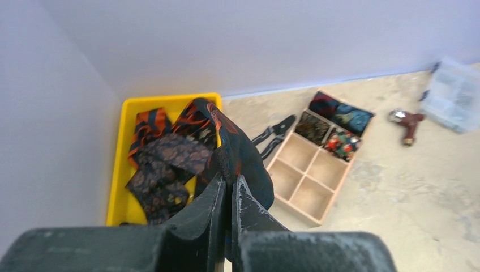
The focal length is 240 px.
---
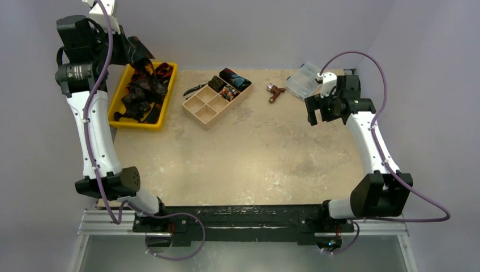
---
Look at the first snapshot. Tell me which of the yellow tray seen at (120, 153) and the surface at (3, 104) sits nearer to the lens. surface at (3, 104)
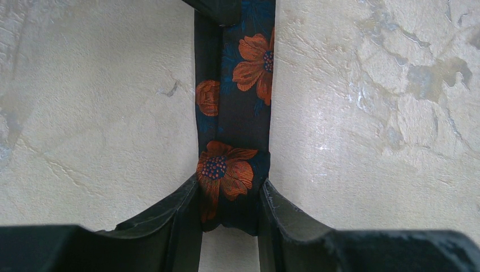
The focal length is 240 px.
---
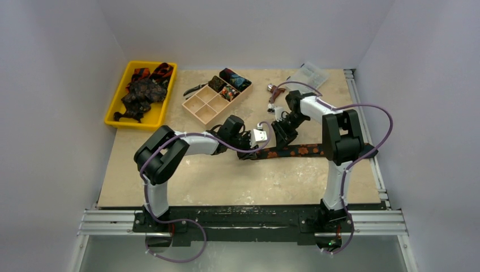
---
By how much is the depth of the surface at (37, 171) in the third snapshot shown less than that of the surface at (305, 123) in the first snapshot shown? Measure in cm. 42.0
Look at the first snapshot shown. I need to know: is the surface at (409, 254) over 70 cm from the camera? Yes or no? no
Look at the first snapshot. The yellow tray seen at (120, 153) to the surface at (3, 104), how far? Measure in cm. 26.6
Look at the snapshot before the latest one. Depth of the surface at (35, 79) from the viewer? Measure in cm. 15.7
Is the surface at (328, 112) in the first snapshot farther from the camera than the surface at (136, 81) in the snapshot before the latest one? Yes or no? yes
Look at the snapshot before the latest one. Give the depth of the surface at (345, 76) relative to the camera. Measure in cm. 16.7
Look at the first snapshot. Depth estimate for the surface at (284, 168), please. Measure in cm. 58.5
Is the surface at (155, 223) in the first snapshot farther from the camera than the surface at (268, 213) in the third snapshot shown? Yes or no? yes
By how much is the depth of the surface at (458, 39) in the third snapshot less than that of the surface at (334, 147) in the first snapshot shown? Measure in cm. 38.5
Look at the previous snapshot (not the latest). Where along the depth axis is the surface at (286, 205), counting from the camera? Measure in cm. 9.6
